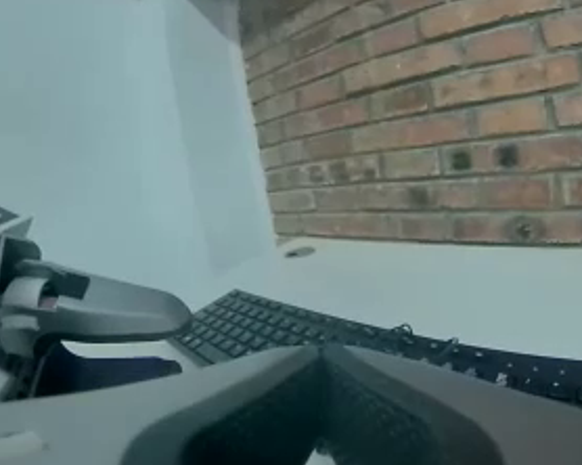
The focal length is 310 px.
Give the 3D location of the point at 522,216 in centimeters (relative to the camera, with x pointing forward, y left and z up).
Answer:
(45.7, -39.2, 2.0)

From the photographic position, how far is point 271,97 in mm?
815

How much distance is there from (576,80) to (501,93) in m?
0.124

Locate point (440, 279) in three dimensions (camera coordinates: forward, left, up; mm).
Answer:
(451, -227, -76)

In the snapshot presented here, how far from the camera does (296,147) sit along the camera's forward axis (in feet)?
2.610

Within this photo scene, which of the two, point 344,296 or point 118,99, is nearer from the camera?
point 344,296

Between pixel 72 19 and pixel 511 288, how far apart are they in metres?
1.177

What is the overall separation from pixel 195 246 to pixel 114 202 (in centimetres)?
25.3

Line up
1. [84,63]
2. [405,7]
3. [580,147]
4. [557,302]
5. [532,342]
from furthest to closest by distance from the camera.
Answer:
1. [84,63]
2. [405,7]
3. [580,147]
4. [557,302]
5. [532,342]

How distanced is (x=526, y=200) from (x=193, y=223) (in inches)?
30.27

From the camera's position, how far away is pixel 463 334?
0.319 meters

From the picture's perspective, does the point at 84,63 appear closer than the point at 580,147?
No

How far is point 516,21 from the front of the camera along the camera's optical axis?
369mm

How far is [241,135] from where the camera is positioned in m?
0.882

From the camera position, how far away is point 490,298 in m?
0.363

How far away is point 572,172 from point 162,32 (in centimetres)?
97.2

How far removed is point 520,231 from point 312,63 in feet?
1.891

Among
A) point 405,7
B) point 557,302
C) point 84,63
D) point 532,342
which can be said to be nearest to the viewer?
point 532,342

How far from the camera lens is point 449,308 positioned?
37.4 cm

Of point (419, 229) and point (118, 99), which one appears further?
point (118, 99)

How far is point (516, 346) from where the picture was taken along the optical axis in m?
0.270

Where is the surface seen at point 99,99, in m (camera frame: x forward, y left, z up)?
(0.767, 0.533, 0.350)

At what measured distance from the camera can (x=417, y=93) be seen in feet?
1.740
